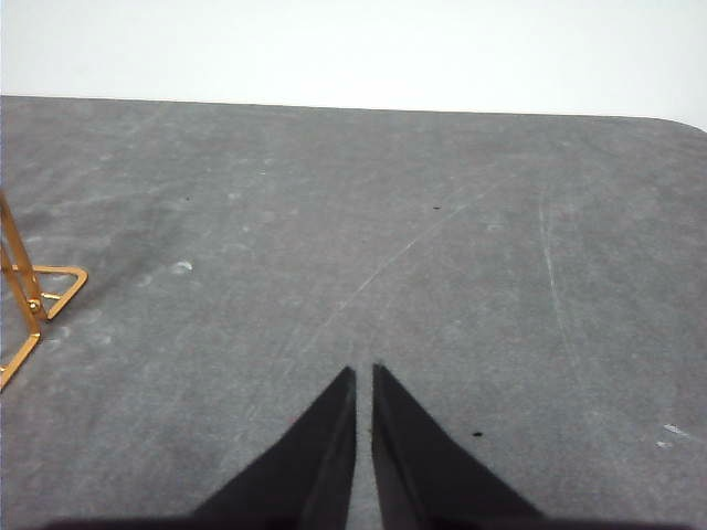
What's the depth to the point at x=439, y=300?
Its depth is about 0.338 m.
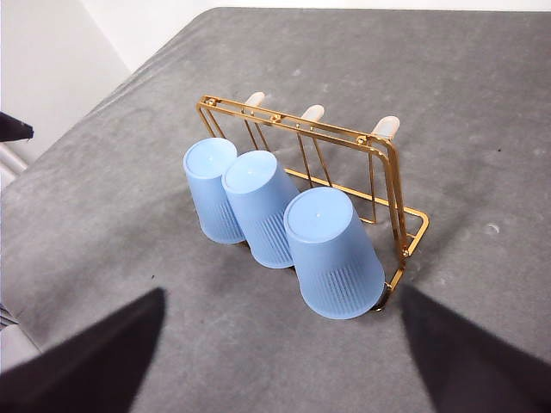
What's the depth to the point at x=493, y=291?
Its depth is about 0.367 m.
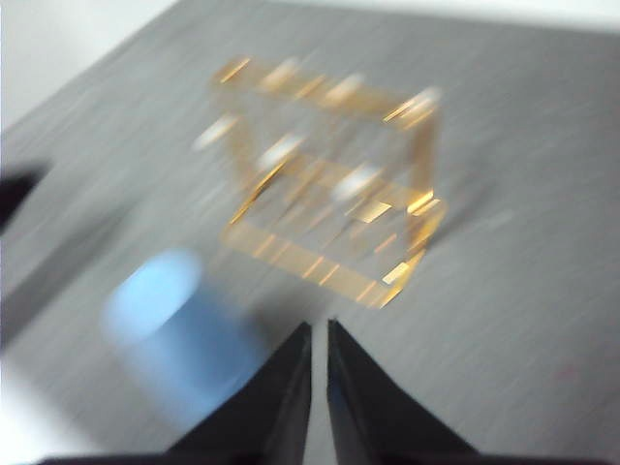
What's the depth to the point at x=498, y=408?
Its depth is about 0.358 m.
